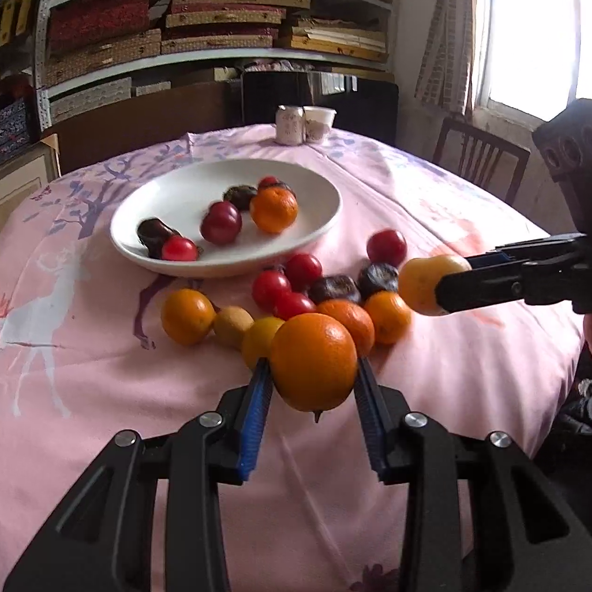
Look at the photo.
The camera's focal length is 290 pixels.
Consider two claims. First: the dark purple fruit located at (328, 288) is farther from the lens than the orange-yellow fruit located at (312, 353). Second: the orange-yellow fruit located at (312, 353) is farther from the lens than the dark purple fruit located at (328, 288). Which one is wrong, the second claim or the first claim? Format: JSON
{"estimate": "the second claim"}
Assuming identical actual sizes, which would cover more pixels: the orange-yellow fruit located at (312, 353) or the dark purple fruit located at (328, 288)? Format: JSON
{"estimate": "the orange-yellow fruit"}
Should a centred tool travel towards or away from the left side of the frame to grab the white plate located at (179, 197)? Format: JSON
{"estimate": "towards"}
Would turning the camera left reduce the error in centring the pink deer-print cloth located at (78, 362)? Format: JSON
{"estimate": "yes"}
